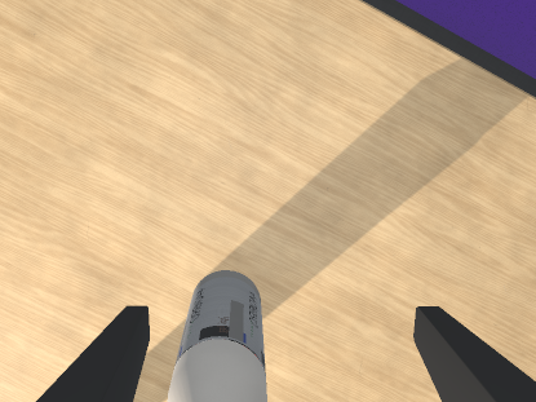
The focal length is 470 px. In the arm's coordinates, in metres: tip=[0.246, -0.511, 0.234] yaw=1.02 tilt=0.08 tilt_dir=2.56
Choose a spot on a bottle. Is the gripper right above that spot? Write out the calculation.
Bottle: at (220, 370)
Going straight down, the gripper lands at: (257, 160)
Gap right in the image: about -0.028 m
Gap up in the image: about -0.106 m
Image right, in the arm's axes = (cos(yaw), sin(yaw)) = (cos(1.02), sin(1.02)) = (0.523, 0.852)
Image up, in the arm's axes = (-sin(yaw), cos(yaw)) = (-0.852, 0.523)
Move = gap right * image right + gap up * image up = -0.028 * (0.523, 0.852) + (-0.106) * (-0.852, 0.523) = (0.076, -0.079) m
Goal = tip + move = (0.246, -0.511) + (0.076, -0.079) = (0.322, -0.590) m
Distance to move = sqrt(0.076^2 + (-0.079)^2) = 0.110 m
Lined up (within 0.02 m)? 0.110 >= 0.02, so no
